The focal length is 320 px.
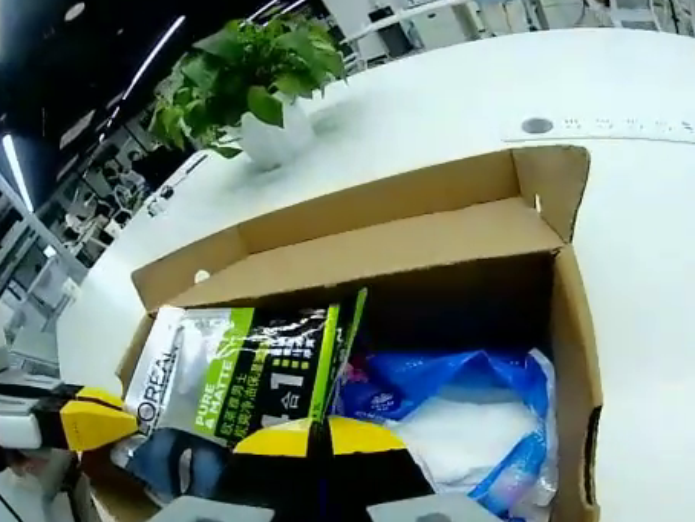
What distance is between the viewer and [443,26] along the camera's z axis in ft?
7.254

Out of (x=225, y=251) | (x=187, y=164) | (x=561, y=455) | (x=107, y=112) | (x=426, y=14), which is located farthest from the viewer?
(x=107, y=112)

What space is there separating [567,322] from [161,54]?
21.536ft

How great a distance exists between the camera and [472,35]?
230.3 centimetres

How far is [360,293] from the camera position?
5.87 inches

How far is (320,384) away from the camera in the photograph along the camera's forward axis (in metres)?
0.132

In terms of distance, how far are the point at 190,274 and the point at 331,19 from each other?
5914mm

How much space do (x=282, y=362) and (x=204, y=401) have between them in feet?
0.163

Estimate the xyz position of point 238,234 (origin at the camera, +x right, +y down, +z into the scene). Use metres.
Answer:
(-0.124, -0.030, 0.352)

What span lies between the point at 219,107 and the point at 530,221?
49.3 centimetres

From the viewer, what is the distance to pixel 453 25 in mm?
2158

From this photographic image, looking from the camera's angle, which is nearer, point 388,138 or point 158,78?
point 388,138

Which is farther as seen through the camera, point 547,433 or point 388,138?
point 388,138

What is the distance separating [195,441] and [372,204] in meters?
0.228

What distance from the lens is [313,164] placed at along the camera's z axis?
0.517 metres

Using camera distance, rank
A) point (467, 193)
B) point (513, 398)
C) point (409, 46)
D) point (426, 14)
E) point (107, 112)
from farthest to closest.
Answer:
point (107, 112), point (409, 46), point (426, 14), point (467, 193), point (513, 398)

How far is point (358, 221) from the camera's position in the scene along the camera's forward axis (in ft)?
0.960

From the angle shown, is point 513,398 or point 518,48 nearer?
point 513,398

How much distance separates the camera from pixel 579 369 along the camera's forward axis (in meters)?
0.079

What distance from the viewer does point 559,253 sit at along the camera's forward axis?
10.3 cm

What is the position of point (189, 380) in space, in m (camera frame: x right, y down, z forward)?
(-0.087, 0.066, 0.154)

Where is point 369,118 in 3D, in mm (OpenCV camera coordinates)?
(44, -261, 552)

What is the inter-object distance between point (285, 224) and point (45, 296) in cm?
215.0
